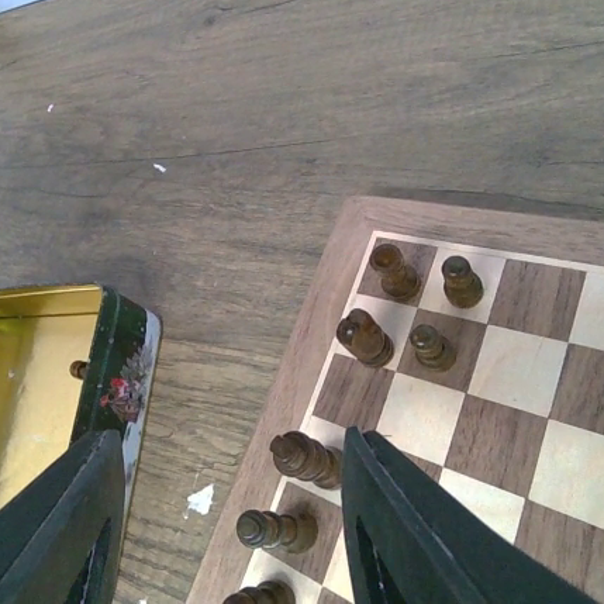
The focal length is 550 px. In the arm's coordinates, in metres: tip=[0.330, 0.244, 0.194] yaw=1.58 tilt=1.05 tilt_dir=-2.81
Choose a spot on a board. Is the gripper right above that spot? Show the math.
Board: pixel (545, 428)
Where the gripper would land: (434, 535)
Gap right in the picture ≈ 0.051 m
Gap up in the picture ≈ 0.033 m
Picture right, in the arm's axes = (cos(yaw), sin(yaw)) = (cos(1.58), sin(1.58)) = (-0.009, 1.000)
Picture up, in the arm's axes = (-sin(yaw), cos(yaw)) = (-1.000, -0.009)
Move = gap right * picture right + gap up * picture up = 0.051 * (-0.009, 1.000) + 0.033 * (-1.000, -0.009) = (-0.033, 0.051) m
Target = tip + move = (0.330, 0.244) + (-0.033, 0.051) = (0.297, 0.295) m
Length of the move = sqrt((-0.033)^2 + 0.051^2) = 0.061 m
Lined up (within 0.02 m)? 0.061 >= 0.02, so no
